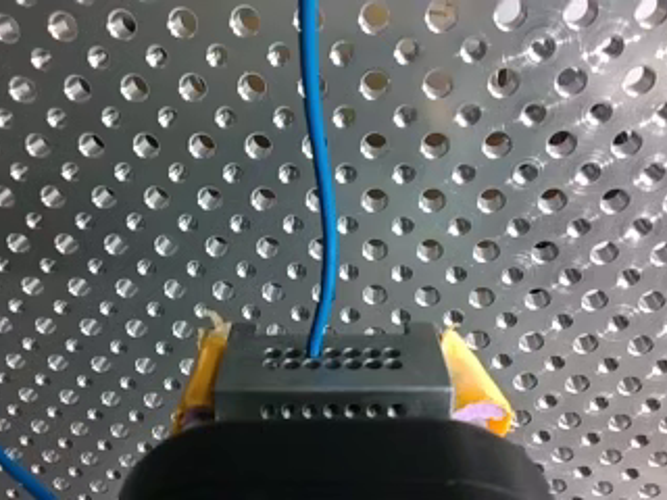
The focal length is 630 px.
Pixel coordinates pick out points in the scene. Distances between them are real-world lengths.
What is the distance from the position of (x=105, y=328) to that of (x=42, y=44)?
116 mm

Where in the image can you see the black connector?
(336, 392)

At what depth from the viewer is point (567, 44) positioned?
0.633ft

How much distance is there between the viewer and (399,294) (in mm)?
242

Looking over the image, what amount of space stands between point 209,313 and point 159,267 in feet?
0.089

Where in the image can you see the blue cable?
(326, 209)

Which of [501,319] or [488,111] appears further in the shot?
[501,319]

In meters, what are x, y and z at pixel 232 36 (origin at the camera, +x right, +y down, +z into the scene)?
(-0.032, -0.068, 0.201)

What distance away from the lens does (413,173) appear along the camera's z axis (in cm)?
21.9

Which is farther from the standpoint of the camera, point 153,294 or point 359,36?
point 153,294

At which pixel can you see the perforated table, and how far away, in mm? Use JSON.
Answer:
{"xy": [607, 209], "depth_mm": 218}

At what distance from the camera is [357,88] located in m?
0.205

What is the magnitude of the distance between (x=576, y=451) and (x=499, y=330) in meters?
0.074

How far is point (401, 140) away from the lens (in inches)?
8.35

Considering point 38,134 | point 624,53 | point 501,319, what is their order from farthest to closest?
point 501,319, point 38,134, point 624,53

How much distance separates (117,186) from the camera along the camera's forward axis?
0.230 m

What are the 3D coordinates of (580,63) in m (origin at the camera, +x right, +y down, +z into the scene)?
(0.075, -0.057, 0.195)

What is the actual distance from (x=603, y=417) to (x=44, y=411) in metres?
0.250

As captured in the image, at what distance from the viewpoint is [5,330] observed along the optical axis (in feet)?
0.888

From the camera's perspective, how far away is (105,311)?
261 mm
